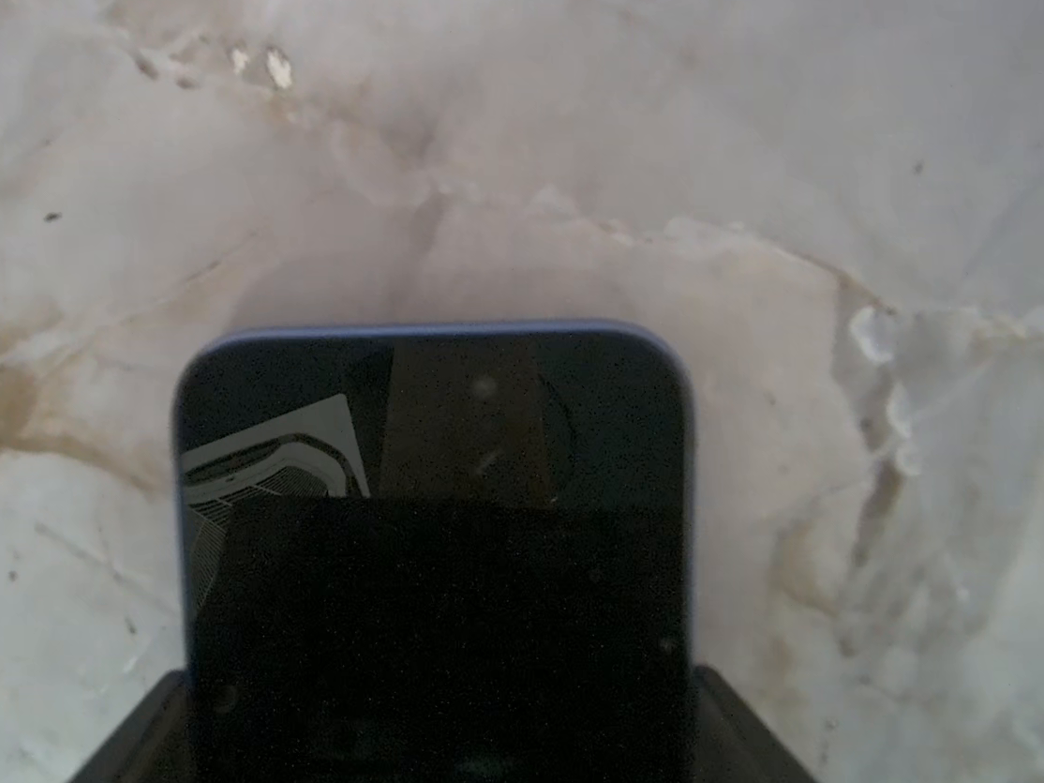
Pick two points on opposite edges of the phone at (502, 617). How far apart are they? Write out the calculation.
Actual span ~ 6.8 cm
Opposite edges: (185, 621), (688, 616)
Span in the image = sqrt((688 - 185)**2 + (621 - 616)**2) = 503 px
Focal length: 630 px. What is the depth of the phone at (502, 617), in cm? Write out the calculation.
Distance from the camera = focal length * actual span / span in the image = 630 * 6.8 / 503 = 8.5 cm
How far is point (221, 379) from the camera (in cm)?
8.5
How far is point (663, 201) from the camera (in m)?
0.092
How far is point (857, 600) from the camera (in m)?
0.096
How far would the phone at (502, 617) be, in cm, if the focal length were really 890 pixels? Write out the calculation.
Distance from the camera = focal length * actual span / span in the image = 890 * 6.8 / 503 = 12.0 cm
